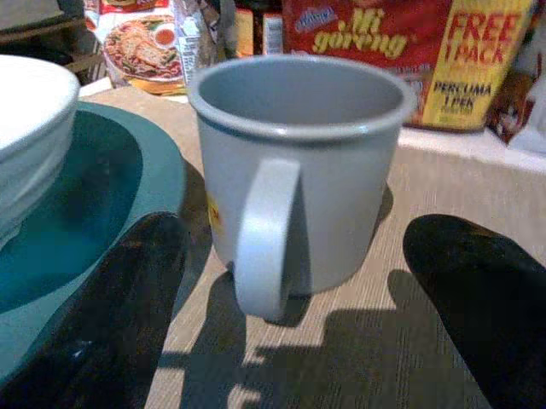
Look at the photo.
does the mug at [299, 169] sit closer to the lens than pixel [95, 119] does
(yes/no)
Yes
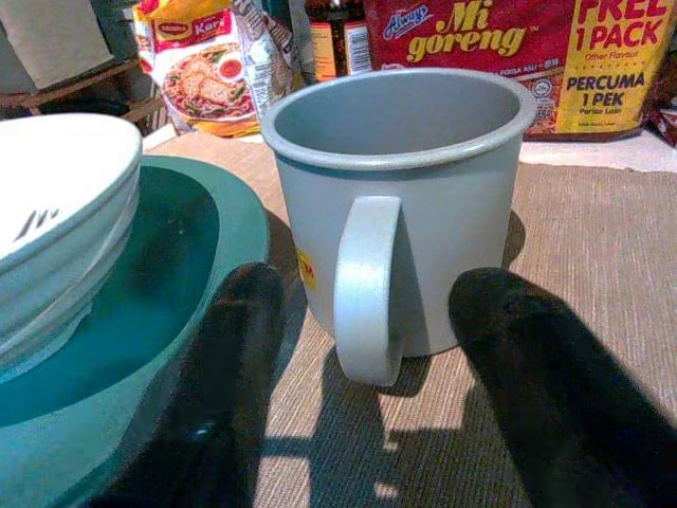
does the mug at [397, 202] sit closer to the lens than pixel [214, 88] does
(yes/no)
Yes
